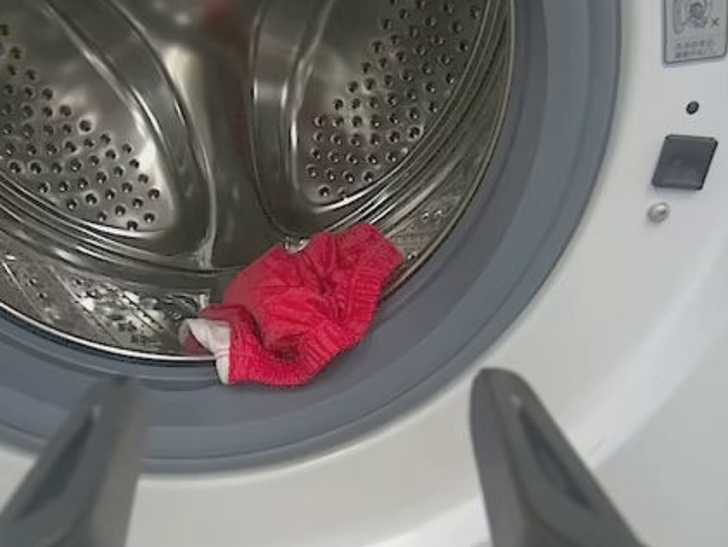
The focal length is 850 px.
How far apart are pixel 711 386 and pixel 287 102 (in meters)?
0.404

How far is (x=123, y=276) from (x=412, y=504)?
0.392 metres

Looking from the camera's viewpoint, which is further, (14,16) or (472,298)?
(14,16)

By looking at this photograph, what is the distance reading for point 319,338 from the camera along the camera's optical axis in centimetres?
40.0

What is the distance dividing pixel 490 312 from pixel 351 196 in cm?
37.7

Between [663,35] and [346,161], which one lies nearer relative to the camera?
[663,35]

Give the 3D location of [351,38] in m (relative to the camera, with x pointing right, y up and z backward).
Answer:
(-0.009, 0.180, -0.665)

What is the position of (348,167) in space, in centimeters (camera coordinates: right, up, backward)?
(-1.3, 8.8, -72.1)

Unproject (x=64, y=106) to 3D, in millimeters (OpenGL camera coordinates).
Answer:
(-238, 133, -668)

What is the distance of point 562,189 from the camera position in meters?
0.349

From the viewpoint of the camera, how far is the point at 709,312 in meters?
0.375

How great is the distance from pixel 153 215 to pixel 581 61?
0.477m

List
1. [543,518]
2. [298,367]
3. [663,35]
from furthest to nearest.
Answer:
[298,367], [663,35], [543,518]

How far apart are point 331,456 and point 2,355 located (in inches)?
6.35

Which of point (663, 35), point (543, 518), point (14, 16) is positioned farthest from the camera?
point (14, 16)

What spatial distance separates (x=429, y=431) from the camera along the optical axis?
15.77 inches

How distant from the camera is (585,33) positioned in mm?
319

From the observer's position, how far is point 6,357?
382 mm

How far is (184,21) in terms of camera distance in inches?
25.39

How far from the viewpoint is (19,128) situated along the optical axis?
2.209 feet

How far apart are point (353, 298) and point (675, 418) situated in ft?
0.526

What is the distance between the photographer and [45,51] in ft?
2.120

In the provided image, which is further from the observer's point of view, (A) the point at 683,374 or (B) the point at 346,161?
(B) the point at 346,161
